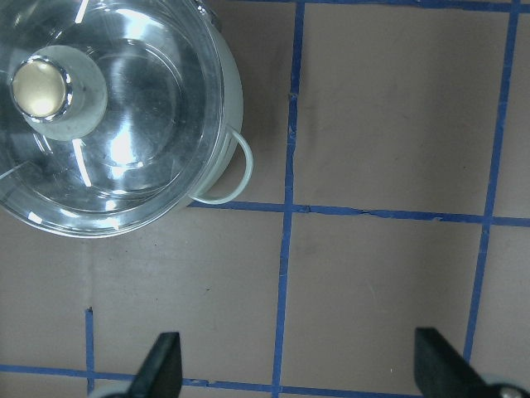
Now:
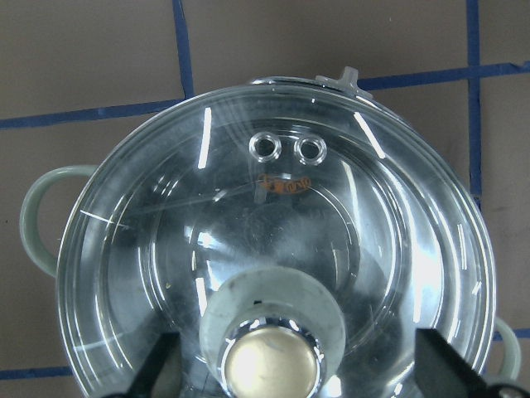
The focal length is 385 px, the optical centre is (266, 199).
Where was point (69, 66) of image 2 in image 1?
out of view
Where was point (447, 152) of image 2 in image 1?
[276, 56]
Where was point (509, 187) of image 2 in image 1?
[320, 91]
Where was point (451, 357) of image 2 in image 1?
on the gripper
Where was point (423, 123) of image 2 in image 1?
[260, 31]
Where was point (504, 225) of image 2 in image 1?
[314, 121]
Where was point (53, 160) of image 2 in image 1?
out of view
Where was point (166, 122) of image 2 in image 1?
out of view
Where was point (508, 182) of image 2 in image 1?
[319, 87]
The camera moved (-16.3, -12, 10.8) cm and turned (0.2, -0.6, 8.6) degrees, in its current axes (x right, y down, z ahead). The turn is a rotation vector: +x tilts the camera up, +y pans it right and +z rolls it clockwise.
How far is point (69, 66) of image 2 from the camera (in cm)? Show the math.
In image 1: out of view, so can't triangulate
Depth by eye ≈ 32.9 cm
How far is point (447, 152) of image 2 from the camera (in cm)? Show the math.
In image 1: (276, 56)
Lens distortion: small
With the camera's turn undone = (276, 56) rotated by (-0.2, 0.6, -8.6) degrees = (259, 57)
Disparity in x = 259 - 447 = -188 px
Pixels from centre = 259 - 266 = -7 px
Depth = (focal length · move right - pixels from centre · move ahead) / disparity = (385 · (-16.3) - (-7) · 10.8) / (-188) = (-6275.5 - (-75.6)) / (-188) = -6199.9 / (-188) = 33.0 cm
